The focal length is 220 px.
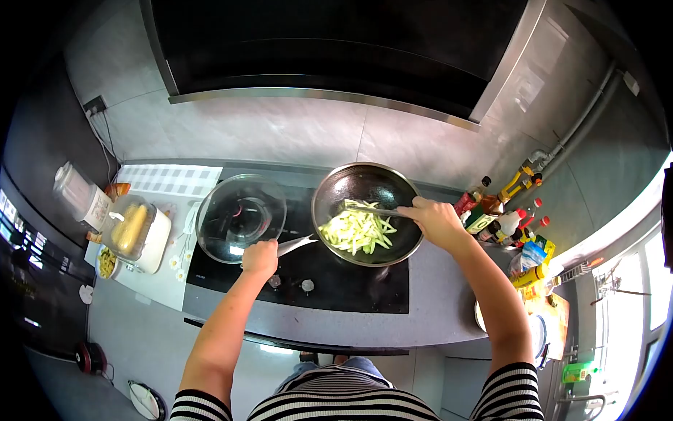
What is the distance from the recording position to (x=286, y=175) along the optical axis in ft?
2.70

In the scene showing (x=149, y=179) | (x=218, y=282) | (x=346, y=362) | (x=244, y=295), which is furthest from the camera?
(x=149, y=179)

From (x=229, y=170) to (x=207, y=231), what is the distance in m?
0.32

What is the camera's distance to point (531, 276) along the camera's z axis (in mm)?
528

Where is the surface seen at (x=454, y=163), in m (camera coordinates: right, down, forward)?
(0.433, -0.177, 0.727)

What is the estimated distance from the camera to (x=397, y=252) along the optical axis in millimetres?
624

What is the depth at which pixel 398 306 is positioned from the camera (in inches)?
24.91

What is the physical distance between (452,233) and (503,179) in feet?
2.19

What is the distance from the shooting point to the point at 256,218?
2.303ft

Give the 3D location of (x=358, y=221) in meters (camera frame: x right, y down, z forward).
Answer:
(0.065, 0.032, 0.650)

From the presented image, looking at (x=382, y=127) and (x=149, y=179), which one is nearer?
(x=382, y=127)

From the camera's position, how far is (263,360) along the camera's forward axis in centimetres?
117.1

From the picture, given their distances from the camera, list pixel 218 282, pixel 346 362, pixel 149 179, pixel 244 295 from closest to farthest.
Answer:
pixel 244 295 → pixel 218 282 → pixel 346 362 → pixel 149 179

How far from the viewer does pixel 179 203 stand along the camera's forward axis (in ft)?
2.43

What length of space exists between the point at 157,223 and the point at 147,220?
0.153 ft

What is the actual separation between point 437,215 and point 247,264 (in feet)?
1.30

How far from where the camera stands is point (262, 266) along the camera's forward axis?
45.0 cm

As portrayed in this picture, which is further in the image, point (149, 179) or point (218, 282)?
point (149, 179)

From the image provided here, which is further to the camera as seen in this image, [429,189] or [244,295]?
[429,189]

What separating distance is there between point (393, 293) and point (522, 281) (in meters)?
0.51

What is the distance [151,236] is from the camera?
0.57 metres

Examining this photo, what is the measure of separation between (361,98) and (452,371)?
1.71m

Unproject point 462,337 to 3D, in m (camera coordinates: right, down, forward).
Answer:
(0.435, 0.436, 0.587)
